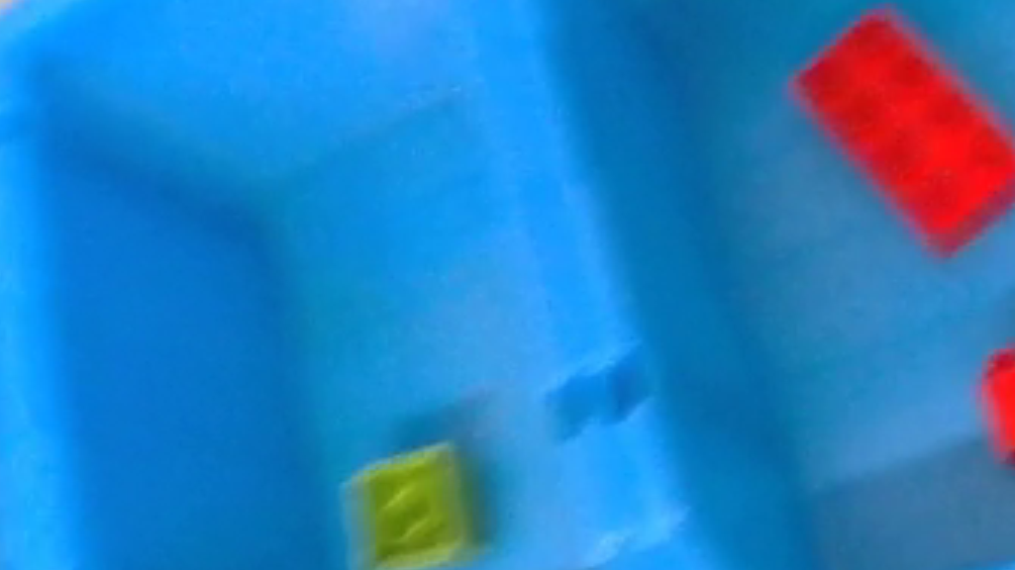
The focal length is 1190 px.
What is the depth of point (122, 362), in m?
0.33
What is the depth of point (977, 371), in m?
0.32
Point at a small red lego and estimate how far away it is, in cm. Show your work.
Pixel: (880, 92)
Endpoints: (836, 44), (995, 215)
Span in the image = √((995 − 836)² + (215 − 44)²) = 233 px
True span ≈ 6.6 cm
Distance from the camera = focal length × true span ÷ span in the image = 1190 × 6.6 ÷ 233 = 33.7 cm
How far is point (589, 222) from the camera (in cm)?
24.7
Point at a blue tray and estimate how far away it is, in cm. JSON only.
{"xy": [416, 147], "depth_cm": 39.9}
